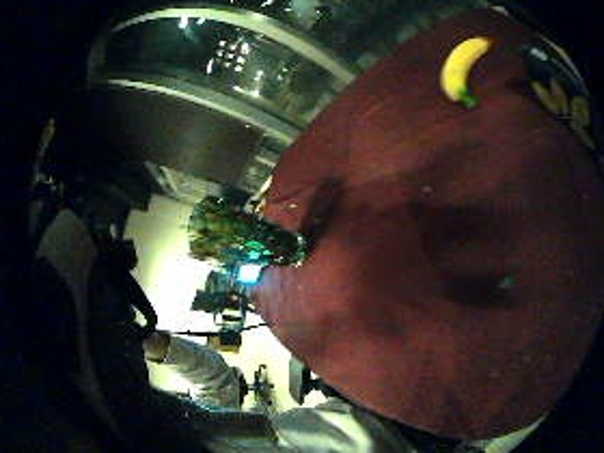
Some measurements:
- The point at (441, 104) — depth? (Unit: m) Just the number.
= 0.144
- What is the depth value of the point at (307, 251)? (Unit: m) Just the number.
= 0.367
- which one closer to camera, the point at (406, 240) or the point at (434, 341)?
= point at (434, 341)
